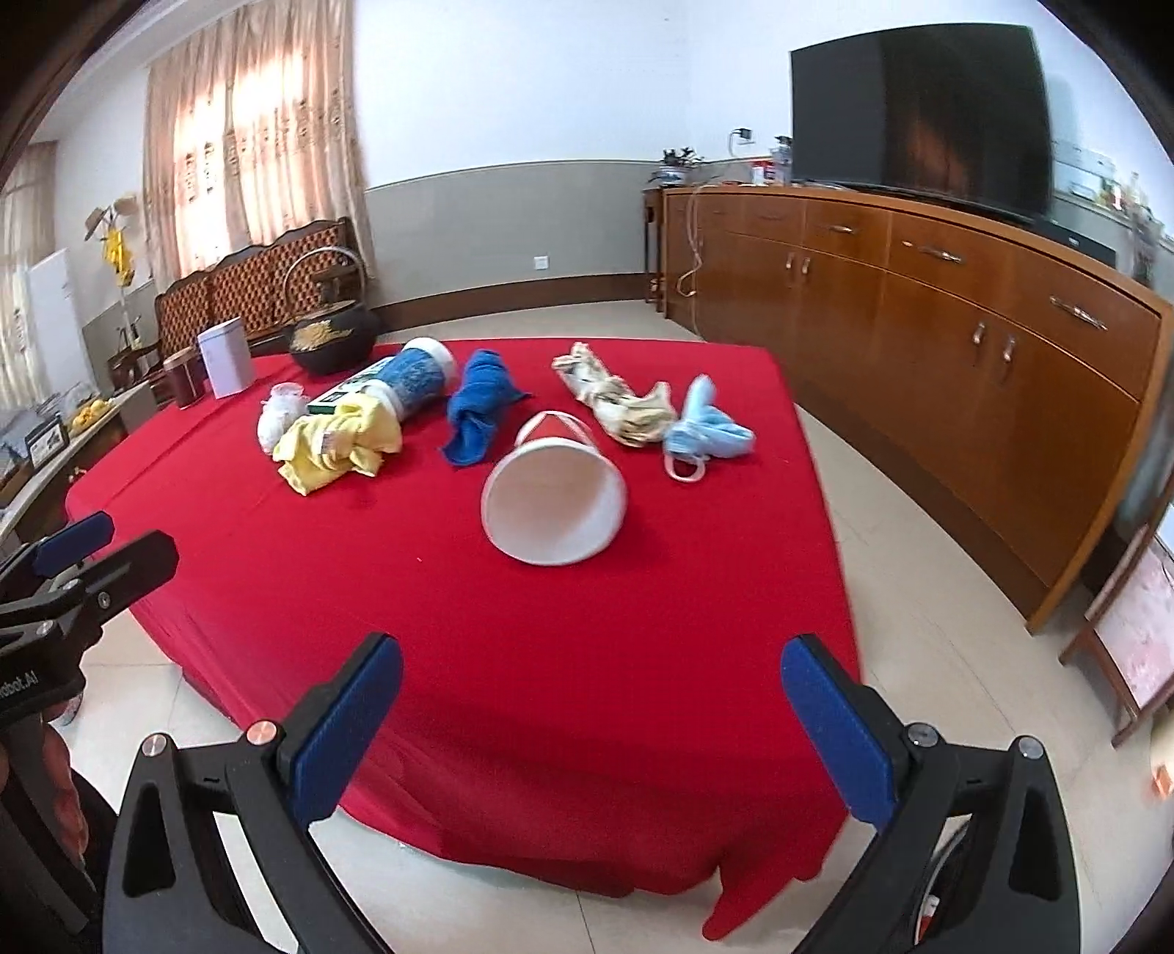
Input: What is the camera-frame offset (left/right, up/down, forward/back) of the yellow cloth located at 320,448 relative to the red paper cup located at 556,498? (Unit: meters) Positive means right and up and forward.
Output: (-0.191, 0.041, 0.072)
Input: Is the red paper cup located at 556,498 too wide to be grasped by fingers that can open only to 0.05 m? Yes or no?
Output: yes
